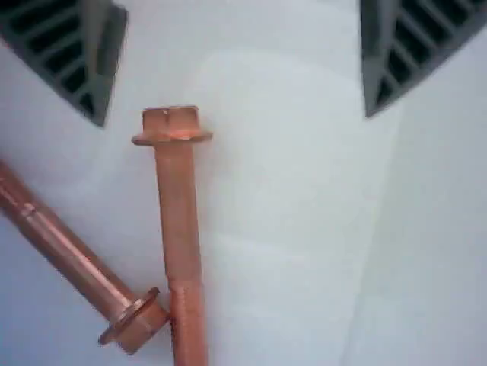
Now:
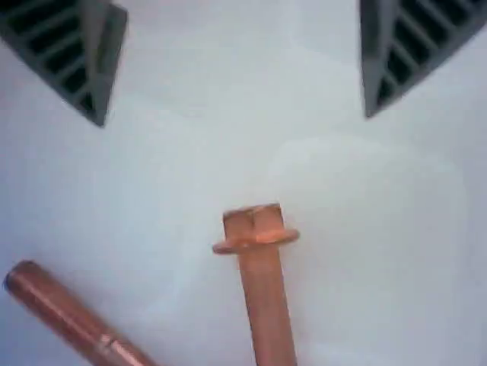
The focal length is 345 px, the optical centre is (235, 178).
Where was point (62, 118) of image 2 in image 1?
[113, 155]
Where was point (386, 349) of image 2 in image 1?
out of view
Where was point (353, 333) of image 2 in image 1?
out of view
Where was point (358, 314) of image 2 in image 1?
out of view
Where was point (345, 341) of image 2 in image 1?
out of view
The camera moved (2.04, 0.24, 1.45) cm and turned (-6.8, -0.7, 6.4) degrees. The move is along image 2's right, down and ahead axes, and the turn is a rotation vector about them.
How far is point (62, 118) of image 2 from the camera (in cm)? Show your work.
Match in image 1: (113, 155)
Lens distortion: small
Corrected for the turn = (113, 155) rotated by (6.8, 0.7, -6.4) degrees = (112, 127)
Disparity in x = 112 - 62 = 50 px
Pixels from centre = 112 - 235 = -123 px
Depth = (focal length × move right - pixels from centre × move ahead) / disparity = (345 × 2.04 - (-123) × 1.45) / 50 = (703.8 - (-178.35)) / 50 = 882.15 / 50 = 17.6 cm
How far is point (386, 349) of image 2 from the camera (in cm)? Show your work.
Match in image 1: out of view, so can't triangulate
Depth by eye ≈ 19.4 cm
